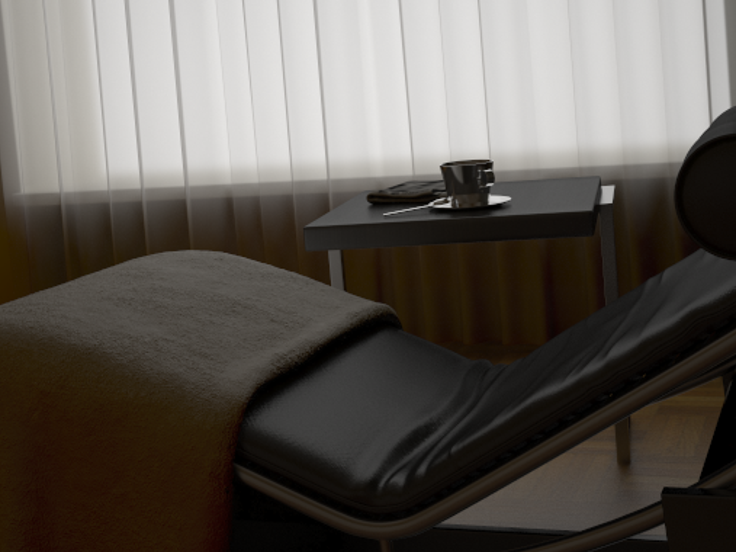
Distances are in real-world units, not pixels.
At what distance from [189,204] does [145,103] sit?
0.31 metres

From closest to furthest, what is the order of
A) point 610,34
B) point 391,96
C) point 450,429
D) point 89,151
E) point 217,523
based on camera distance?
point 217,523 < point 450,429 < point 610,34 < point 391,96 < point 89,151

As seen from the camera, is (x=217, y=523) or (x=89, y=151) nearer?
(x=217, y=523)

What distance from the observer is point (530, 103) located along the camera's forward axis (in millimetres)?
3155

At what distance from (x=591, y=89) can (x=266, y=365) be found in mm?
1711

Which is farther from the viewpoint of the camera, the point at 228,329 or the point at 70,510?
the point at 228,329

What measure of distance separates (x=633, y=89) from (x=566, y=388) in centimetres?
182

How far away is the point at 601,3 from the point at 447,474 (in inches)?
75.6

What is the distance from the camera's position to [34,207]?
3.72 meters

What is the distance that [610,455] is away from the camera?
2514 millimetres

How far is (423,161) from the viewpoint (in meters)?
3.29

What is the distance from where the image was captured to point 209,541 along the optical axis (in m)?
1.52

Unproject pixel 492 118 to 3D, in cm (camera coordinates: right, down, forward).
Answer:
(31, -39, 319)

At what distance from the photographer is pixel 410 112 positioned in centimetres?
327

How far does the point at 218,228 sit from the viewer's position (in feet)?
11.6

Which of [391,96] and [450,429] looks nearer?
[450,429]

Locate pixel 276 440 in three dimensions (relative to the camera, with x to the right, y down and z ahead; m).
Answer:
(-0.11, 0.19, 1.54)

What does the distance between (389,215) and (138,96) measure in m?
1.47

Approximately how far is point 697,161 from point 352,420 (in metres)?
0.58

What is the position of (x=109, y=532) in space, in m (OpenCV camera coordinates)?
(-0.31, 0.31, 1.58)

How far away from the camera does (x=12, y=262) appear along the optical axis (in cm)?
382

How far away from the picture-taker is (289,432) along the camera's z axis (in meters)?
1.56

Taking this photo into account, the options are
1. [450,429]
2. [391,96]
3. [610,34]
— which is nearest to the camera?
[450,429]
